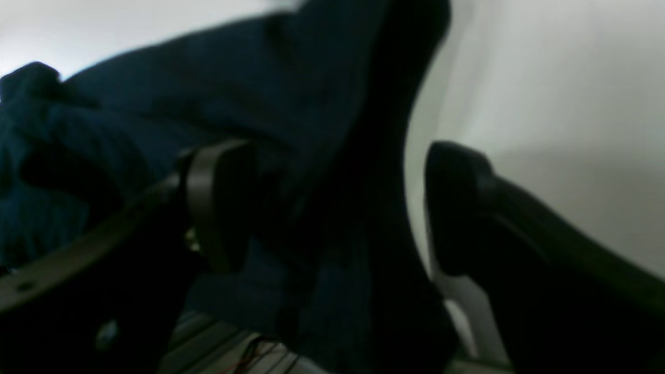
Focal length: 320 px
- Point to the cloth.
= <290, 119>
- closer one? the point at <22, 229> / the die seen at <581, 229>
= Die not visible
